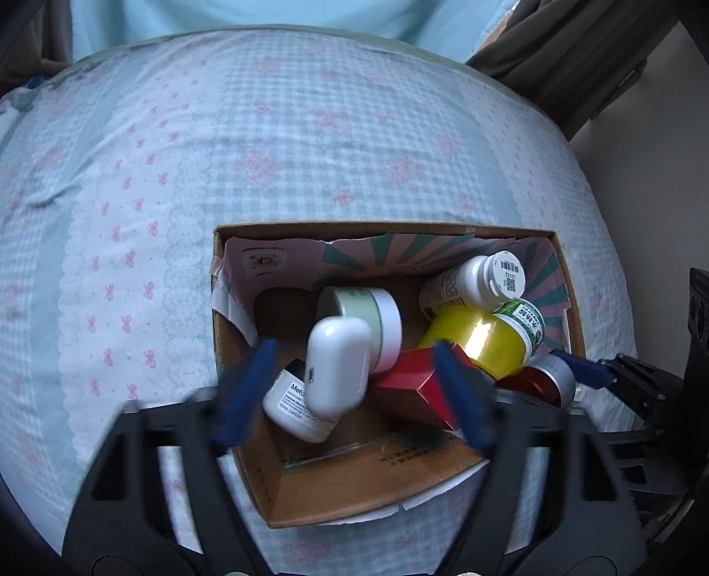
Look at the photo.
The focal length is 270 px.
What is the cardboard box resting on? The cardboard box is resting on a bed with a patterned cover.
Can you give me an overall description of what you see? I'm looking down at an open cardboard box holding several bottles and jars, a red box and a glossy white case. The box rests on a bed with a pale blue and white patterned cover with pink details. My dark gripper fingers with blue tips reach in from the bottom of the view, and dark curtains hang near the top corners.
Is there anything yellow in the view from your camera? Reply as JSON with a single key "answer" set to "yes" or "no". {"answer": "yes"}
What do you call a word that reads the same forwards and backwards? A palindrome
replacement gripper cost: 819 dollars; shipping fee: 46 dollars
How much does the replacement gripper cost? The replacement gripper costs 819 dollars.
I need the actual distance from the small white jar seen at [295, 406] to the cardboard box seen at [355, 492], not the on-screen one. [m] 0.067 m.
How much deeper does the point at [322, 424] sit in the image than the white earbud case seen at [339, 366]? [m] 0.023 m.
